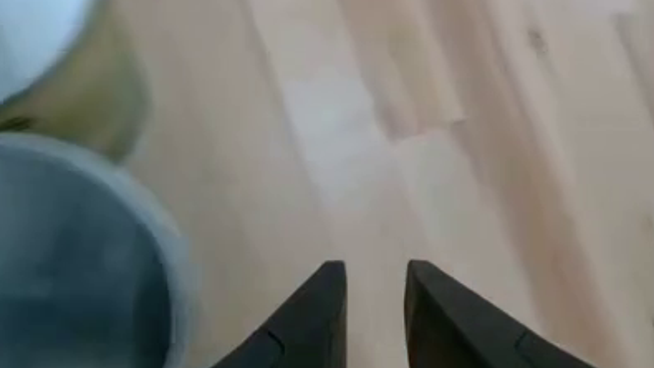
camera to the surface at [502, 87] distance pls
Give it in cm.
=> roughly 28.4 cm
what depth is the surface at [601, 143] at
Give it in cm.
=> roughly 29.4 cm
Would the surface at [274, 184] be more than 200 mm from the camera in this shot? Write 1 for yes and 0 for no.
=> 1
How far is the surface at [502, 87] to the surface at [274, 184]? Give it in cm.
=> roughly 13.2 cm
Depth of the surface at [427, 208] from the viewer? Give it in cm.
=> roughly 26.8 cm
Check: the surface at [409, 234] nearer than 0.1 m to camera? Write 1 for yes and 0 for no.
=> 0
